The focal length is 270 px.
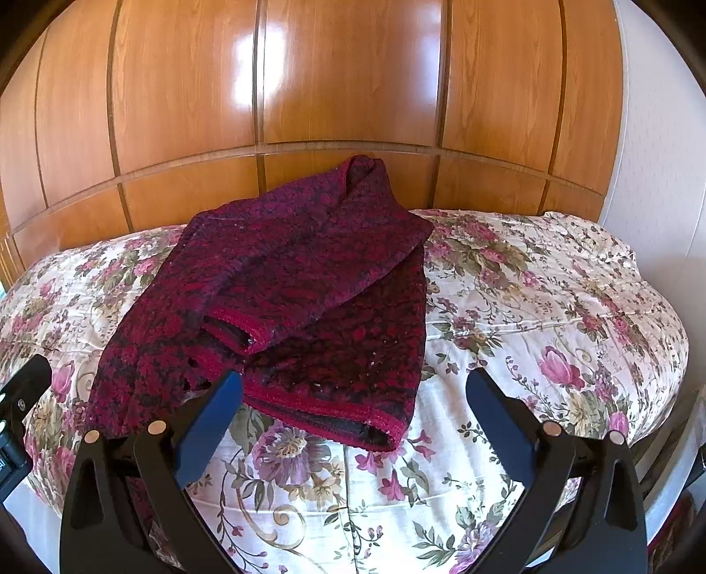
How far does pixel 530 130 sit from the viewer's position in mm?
468

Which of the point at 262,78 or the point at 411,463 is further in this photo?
the point at 262,78

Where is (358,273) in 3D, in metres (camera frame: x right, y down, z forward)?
(0.008, -0.018, 0.280)

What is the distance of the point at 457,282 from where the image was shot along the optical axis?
34.5 centimetres

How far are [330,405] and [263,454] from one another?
69 millimetres

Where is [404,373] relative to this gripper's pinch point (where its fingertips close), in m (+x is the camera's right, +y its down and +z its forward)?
(0.037, 0.022, 0.053)

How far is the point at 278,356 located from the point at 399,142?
49.6 cm

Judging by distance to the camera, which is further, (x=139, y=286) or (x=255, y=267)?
(x=139, y=286)

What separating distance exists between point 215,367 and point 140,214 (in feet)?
1.956

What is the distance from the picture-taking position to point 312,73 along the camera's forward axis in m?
0.385

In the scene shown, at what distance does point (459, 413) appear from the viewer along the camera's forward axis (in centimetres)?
19.2

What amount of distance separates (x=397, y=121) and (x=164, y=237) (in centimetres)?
51.6

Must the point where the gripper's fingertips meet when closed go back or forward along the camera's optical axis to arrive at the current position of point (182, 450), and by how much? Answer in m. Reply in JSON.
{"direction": "back", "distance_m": 0.073}

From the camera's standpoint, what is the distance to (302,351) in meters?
0.199

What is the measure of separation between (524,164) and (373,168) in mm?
423

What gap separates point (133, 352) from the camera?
0.500ft

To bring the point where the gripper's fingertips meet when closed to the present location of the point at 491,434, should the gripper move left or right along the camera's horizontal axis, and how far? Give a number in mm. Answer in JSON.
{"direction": "right", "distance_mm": 50}

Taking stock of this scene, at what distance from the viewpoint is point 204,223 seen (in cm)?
32.0

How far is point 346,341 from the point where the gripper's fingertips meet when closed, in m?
0.086

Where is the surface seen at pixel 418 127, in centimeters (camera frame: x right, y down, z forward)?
(14.1, -34.0, 47.3)

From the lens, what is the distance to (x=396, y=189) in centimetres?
56.1

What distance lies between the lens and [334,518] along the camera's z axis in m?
0.129

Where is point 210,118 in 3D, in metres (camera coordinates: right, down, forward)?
(-0.286, -0.351, 0.408)

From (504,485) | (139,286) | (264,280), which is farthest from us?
(139,286)

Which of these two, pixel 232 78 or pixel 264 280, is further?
pixel 232 78

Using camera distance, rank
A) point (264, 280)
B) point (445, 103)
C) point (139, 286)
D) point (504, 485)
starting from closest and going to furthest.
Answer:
1. point (504, 485)
2. point (264, 280)
3. point (139, 286)
4. point (445, 103)

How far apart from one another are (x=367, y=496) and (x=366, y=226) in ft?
1.087
